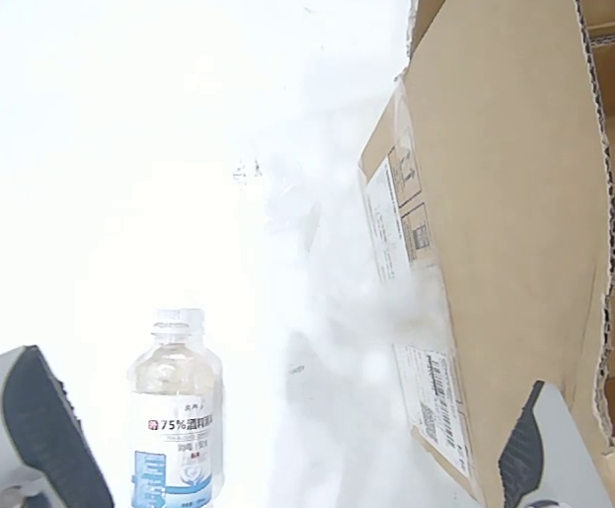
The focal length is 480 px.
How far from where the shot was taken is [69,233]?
392mm

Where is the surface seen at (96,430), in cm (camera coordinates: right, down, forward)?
(-18.2, 14.8, 37.7)

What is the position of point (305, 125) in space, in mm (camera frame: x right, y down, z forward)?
(-2, -102, 413)

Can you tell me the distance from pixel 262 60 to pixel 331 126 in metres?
0.075

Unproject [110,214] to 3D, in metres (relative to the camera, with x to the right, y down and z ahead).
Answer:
(-0.162, -0.032, 0.396)

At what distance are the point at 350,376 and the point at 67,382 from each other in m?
0.243

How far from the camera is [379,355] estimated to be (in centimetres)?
40.2

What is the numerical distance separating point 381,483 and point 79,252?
328 mm

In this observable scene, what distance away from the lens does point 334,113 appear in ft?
1.363

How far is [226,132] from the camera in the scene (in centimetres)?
40.9

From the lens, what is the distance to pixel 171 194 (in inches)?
15.79

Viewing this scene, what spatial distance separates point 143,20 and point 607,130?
387 mm

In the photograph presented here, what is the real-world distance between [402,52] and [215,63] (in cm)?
15.0

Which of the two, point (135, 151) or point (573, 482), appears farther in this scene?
point (135, 151)

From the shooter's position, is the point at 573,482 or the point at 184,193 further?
the point at 184,193

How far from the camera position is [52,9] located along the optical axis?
1.335 ft

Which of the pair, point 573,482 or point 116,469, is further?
point 116,469

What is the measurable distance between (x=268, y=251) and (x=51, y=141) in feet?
0.641

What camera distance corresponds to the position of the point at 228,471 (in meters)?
0.383

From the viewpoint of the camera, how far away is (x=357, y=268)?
16.02 inches

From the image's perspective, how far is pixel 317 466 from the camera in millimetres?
390
